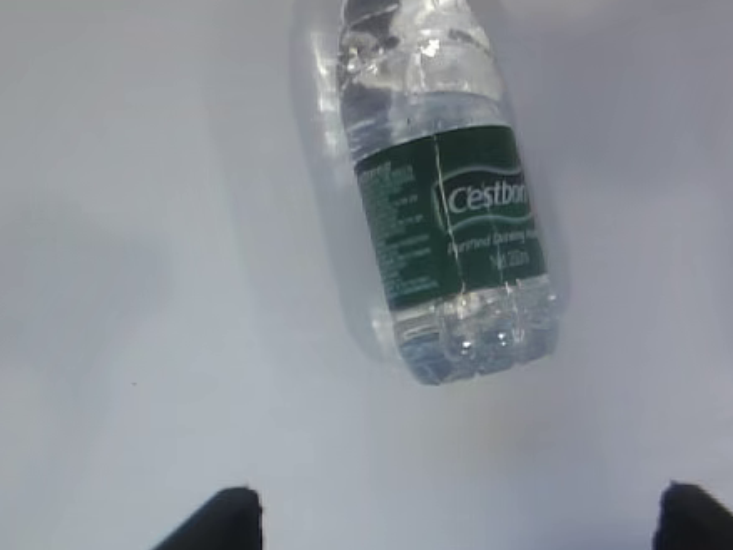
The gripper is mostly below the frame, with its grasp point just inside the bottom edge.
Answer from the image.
In the picture from the camera on the wrist, what's the up/down difference between the bottle near (419, 84) and the gripper's direction line? Answer: 5 cm up
How much reach is still needed along the approach axis to get level with the bottle near (419, 84)? Answer: about 18 cm
How far must I translate sideways so my jaws align with the bottle near (419, 84)? Answer: 1 cm left
